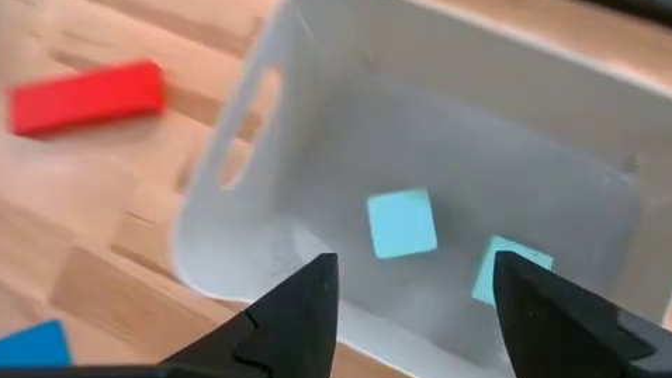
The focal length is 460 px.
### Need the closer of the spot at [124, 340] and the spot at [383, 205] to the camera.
The spot at [383, 205]

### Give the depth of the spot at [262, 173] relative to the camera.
0.232 m

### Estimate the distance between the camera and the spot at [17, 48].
0.311 m

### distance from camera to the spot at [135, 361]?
0.270 m

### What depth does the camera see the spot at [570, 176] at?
0.228 m

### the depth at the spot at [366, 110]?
0.256 m

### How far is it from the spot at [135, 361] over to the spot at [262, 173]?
0.137 m

